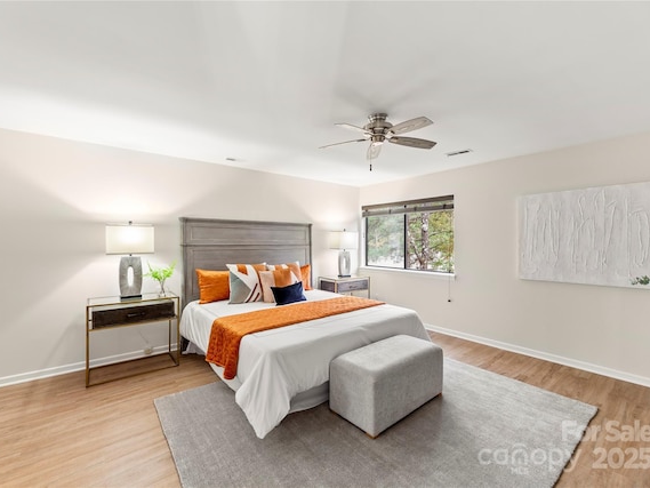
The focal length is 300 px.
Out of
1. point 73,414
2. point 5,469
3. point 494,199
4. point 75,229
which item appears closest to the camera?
point 5,469

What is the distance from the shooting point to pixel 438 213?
4.87 meters

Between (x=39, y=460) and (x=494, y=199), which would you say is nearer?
(x=39, y=460)

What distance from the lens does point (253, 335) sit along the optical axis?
7.99 feet

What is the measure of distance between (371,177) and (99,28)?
4080 mm

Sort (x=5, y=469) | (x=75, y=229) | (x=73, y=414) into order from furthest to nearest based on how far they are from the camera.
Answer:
(x=75, y=229), (x=73, y=414), (x=5, y=469)

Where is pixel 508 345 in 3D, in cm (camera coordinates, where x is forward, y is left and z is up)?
(393, -232, -129)

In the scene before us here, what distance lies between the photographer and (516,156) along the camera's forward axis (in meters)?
3.86

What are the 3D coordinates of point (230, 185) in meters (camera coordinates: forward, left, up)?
(4.22, 1.34, 0.82)

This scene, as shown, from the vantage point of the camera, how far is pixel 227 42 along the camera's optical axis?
1.61 meters

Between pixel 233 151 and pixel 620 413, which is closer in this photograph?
pixel 620 413

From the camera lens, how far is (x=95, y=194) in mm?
3208

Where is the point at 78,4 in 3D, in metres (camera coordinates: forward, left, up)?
(1.33, 1.11, 1.08)

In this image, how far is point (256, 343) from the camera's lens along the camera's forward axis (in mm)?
2300

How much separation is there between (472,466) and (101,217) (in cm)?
398

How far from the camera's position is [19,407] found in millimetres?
2411

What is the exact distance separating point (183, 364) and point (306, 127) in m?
2.85

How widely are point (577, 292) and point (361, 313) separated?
2.43 metres

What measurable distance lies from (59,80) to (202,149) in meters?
1.54

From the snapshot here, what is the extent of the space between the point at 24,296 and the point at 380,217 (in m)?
4.97

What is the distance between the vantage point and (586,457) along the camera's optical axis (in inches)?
79.8

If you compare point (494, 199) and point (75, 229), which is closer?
point (75, 229)

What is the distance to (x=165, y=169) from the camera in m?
3.66
